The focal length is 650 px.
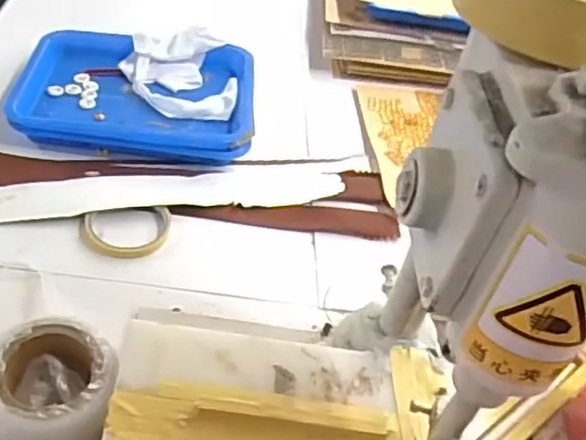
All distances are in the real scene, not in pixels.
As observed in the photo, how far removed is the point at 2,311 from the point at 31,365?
0.078 metres

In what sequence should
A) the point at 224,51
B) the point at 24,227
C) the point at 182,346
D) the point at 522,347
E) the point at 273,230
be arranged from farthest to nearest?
the point at 224,51 → the point at 273,230 → the point at 24,227 → the point at 182,346 → the point at 522,347

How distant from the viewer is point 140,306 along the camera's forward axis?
57.9 centimetres

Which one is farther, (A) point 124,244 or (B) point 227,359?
(A) point 124,244

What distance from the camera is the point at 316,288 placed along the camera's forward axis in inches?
25.30

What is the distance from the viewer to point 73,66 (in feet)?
2.714

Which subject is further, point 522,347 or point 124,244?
point 124,244

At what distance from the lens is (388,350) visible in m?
0.524

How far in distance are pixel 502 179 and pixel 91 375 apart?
0.330 metres

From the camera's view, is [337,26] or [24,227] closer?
[24,227]

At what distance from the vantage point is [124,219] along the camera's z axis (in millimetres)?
652

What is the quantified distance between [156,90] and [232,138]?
0.132 metres

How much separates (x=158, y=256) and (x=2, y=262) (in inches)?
5.90

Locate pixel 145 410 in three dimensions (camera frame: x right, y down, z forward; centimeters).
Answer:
(-10.2, 13.2, 44.1)

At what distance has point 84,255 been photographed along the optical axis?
23.97 inches

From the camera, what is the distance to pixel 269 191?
2.352ft

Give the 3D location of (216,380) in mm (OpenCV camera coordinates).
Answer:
(-56, 117, 473)

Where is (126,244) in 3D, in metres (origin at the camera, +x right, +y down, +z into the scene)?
(-0.165, 0.025, 0.630)

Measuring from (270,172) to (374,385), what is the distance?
12.28 inches

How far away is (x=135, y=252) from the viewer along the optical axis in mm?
626

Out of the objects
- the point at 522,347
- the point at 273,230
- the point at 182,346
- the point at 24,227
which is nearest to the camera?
the point at 522,347

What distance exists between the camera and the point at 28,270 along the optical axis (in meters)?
0.584

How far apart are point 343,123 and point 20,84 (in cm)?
39.9
